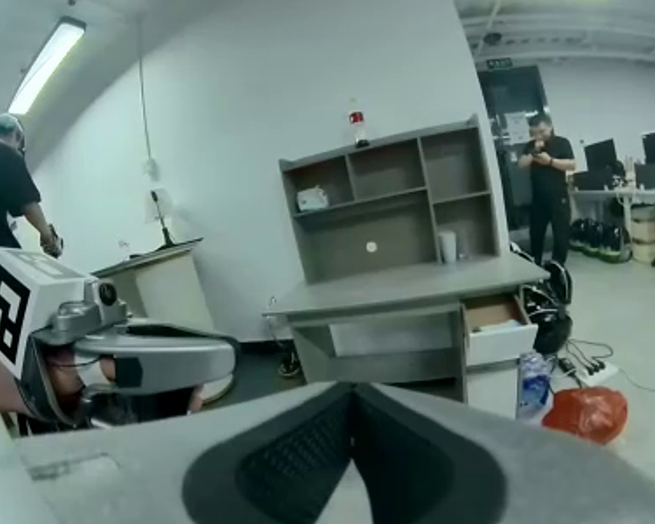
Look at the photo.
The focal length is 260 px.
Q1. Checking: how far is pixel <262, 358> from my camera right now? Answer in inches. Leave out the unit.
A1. 59.7

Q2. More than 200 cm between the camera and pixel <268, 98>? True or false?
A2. false

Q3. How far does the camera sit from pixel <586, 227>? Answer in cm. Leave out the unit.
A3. 234.2

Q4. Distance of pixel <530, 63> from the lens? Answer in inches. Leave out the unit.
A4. 104.9

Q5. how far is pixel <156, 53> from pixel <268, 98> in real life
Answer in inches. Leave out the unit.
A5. 43.8

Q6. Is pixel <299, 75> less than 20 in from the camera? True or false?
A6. false

